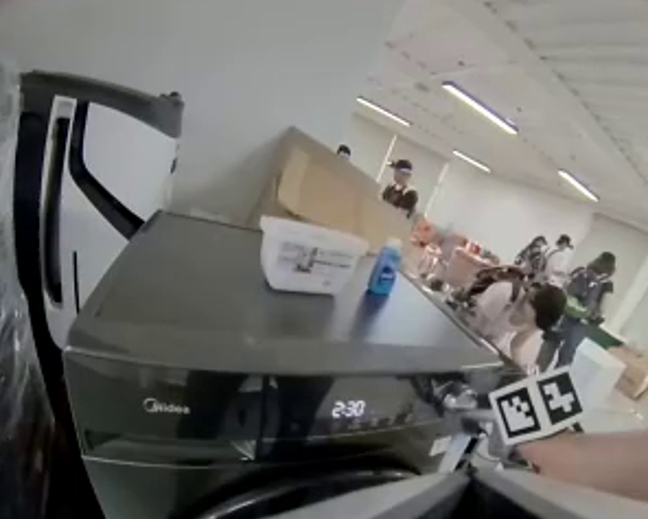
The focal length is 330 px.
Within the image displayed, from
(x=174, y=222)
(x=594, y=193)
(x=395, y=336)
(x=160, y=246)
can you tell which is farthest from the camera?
(x=594, y=193)

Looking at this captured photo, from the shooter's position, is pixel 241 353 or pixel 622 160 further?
pixel 622 160

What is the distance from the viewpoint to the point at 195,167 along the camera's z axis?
61.96 inches

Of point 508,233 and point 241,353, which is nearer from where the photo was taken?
point 241,353

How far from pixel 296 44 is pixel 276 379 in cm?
161.8

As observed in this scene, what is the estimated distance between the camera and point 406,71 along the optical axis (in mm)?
4225

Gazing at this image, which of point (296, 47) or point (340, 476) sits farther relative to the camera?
point (296, 47)

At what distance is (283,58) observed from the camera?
1521 millimetres

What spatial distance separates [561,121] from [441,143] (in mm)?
2035

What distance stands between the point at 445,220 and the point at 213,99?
14.515ft

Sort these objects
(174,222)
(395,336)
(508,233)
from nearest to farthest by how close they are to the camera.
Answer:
(395,336)
(174,222)
(508,233)

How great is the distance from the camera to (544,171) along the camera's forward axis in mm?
3932

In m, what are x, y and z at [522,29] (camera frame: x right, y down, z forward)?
(1.357, -1.918, 2.080)

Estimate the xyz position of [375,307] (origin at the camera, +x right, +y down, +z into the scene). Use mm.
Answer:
(87, 84, 580)

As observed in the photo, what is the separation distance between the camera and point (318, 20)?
4.881 feet

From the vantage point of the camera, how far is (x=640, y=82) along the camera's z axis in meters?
1.599

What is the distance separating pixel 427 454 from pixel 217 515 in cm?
32.6

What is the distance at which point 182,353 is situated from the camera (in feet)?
1.106

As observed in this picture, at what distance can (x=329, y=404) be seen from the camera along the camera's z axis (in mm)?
372

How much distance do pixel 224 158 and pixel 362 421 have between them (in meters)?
1.467

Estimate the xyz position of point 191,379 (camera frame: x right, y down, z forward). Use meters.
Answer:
(-0.134, 0.111, 0.325)

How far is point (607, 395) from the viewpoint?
220.4 centimetres

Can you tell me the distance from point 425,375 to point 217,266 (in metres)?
0.372
